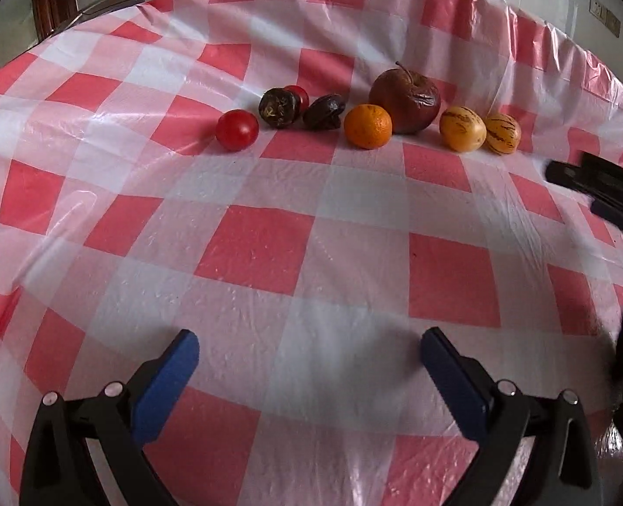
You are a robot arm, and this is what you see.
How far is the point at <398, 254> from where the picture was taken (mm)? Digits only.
144
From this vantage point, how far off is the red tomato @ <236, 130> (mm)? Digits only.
189
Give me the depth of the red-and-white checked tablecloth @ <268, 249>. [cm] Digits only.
14.6
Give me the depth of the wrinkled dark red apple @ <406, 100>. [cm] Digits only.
18.8
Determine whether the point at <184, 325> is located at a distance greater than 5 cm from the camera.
Yep.
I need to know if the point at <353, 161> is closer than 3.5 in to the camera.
Nope.
